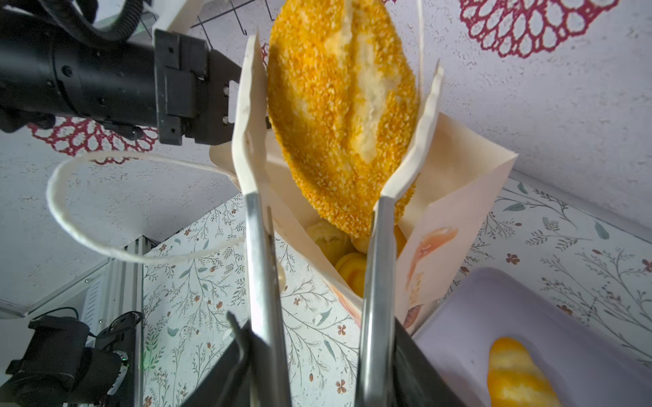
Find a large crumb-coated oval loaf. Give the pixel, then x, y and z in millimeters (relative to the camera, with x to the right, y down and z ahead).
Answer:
(339, 105), at (8, -44, 115)

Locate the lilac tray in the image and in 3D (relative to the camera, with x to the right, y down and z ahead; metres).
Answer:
(529, 317), at (0.260, 0.141, 0.288)

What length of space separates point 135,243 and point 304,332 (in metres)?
0.530

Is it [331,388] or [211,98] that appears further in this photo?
[331,388]

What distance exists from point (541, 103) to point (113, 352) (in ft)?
2.640

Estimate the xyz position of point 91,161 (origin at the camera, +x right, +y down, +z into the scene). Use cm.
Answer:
(-48.7, -7.2, 47.7)

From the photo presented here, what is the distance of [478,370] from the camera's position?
270mm

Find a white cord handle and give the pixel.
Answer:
[105,246]

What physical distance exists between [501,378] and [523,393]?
0.019 meters

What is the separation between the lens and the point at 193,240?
543mm

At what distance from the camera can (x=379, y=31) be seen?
10.8 cm

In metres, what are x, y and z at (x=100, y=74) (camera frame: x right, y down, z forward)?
(-0.147, -0.077, 0.150)

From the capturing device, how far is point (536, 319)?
285mm

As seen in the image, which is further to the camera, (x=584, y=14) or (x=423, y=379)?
(x=584, y=14)

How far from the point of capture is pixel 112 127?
0.555ft

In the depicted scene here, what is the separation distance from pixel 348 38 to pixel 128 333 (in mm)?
574

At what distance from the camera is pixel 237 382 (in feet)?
0.215

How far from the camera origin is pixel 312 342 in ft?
1.110

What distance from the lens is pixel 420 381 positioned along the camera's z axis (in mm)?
62

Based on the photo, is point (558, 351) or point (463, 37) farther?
point (463, 37)
